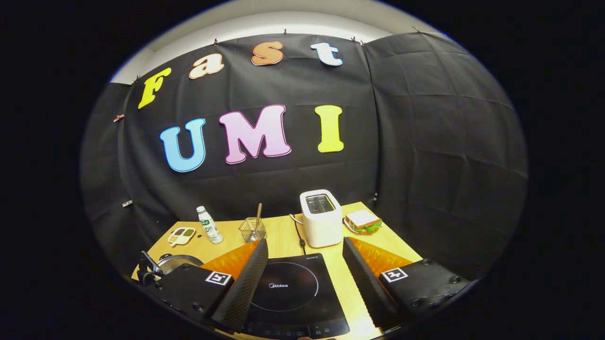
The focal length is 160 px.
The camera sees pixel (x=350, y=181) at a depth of 952 mm.
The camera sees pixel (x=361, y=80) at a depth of 803 mm.
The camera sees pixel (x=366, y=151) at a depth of 925 mm.
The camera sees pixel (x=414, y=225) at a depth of 732 mm.
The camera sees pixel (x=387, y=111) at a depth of 795 mm.
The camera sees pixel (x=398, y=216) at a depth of 846 mm.
